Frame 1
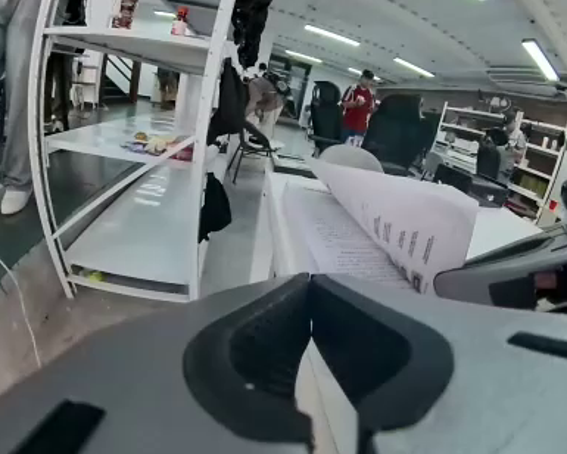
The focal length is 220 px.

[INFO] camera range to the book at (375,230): 0.22 m.
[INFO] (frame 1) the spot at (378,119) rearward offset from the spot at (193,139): 0.67 m.
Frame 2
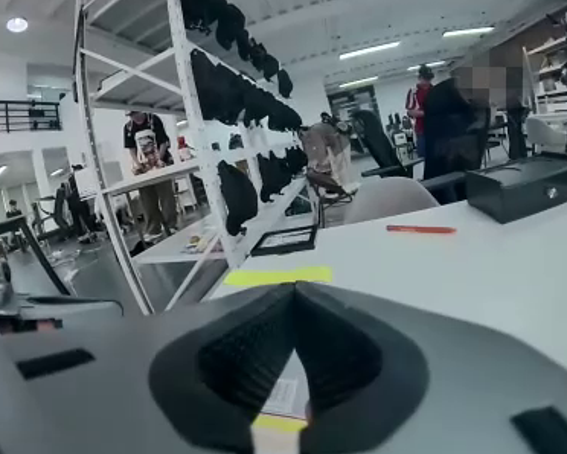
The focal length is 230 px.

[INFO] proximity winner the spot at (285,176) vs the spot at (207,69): The spot at (207,69).
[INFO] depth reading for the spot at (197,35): 0.76 m.
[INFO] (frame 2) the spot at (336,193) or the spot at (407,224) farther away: The spot at (336,193).
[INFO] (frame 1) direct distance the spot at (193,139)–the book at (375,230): 0.54 m.
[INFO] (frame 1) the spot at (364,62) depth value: 3.62 m.
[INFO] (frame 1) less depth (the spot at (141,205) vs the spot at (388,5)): The spot at (141,205).
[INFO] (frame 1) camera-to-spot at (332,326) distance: 0.10 m.
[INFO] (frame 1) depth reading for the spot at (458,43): 2.24 m.
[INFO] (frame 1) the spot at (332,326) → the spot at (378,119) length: 1.46 m.
